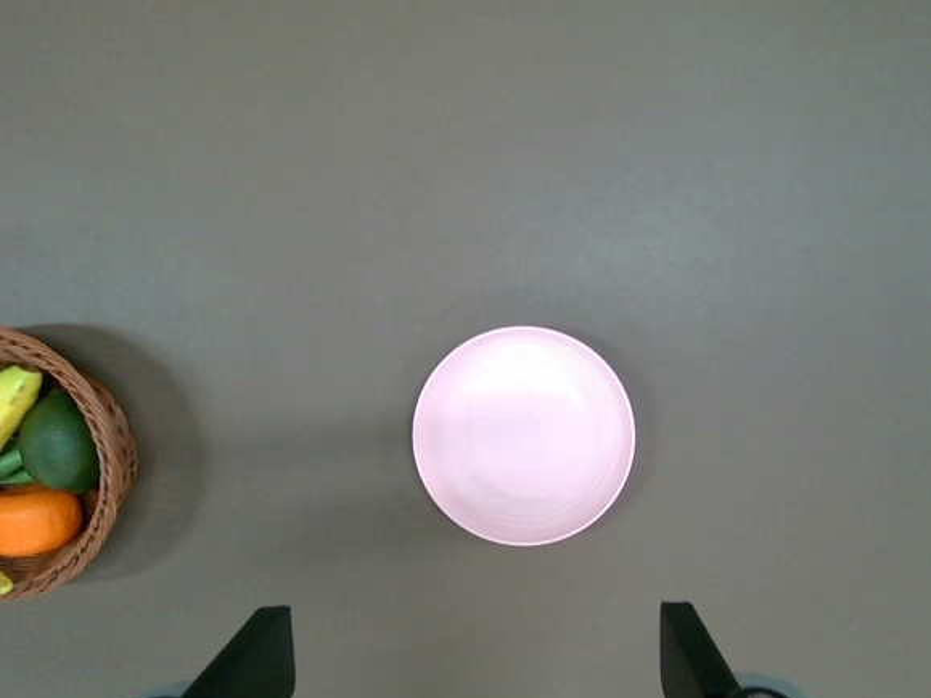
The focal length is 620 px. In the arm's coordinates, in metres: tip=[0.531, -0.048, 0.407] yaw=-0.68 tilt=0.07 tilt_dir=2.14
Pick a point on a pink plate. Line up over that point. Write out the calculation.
Pink plate: at (523, 436)
Where the gripper would land: (530, 411)
Gap right in the image ≈ -0.006 m
Gap up in the image ≈ -0.023 m
Image right, in the arm's axes = (cos(yaw), sin(yaw)) = (cos(-0.68), sin(-0.68)) = (0.778, -0.629)
Image up, in the arm's axes = (-sin(yaw), cos(yaw)) = (0.629, 0.778)
Move = gap right · image right + gap up · image up = -0.006 · (0.778, -0.629) + (-0.023) · (0.629, 0.778) = (-0.019, -0.014) m
New position = tip + move = (0.531, -0.048) + (-0.019, -0.014) = (0.512, -0.062) m
Length of the move = √((-0.019)² + (-0.014)²) = 0.024 m
Lined up to begin with (within 0.02 m)? 0.024 ≥ 0.02, so no
